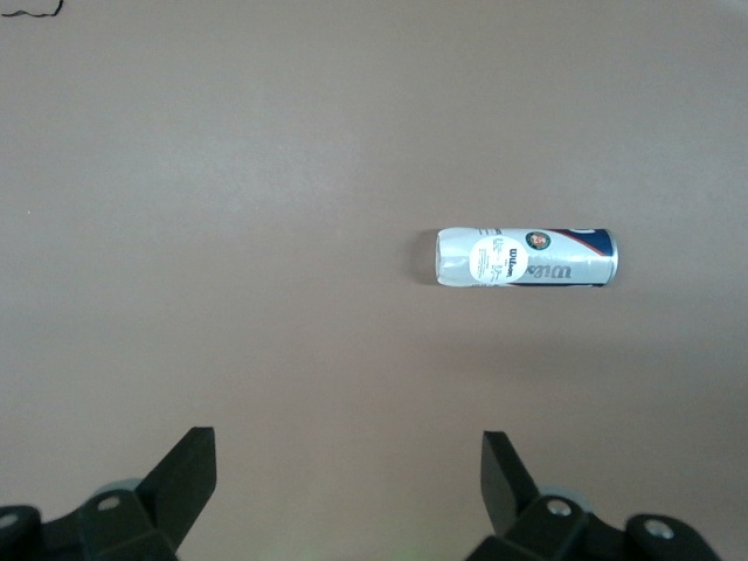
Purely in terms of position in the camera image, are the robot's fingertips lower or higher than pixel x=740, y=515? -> The robot's fingertips are higher in the camera image.
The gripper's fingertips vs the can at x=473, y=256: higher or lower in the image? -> The gripper's fingertips are lower in the image.
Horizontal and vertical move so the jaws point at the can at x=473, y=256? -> It needs 4.9 in to the right and 2.5 in up.
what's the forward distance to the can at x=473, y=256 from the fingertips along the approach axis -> The can at x=473, y=256 is 15.2 in ahead.
